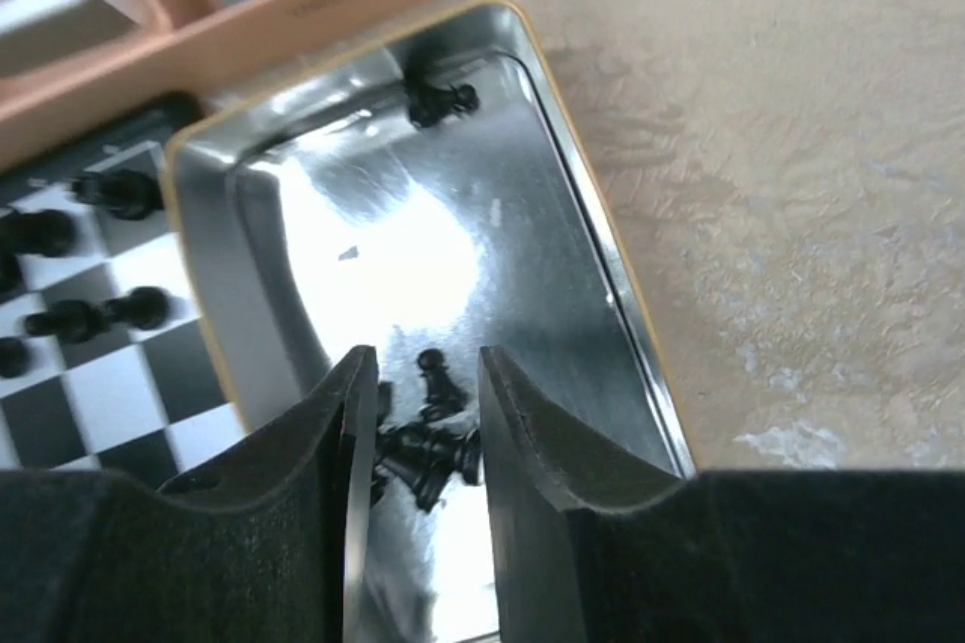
Operator: Is the metal tray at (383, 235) positioned to the left or right of the gripper in this frame?
A: left B: right
Robot: A: left
Operator: Side offset from my fingertips to the black pawn at (122, 191)?
A: right by 10 cm B: left by 10 cm
Robot: B: left by 10 cm
Operator: How far does the TCP still need to travel forward to reach the level of the black pawn at (122, 191)?
A: 17 cm B: 4 cm C: 36 cm D: 8 cm
Robot: D: 8 cm
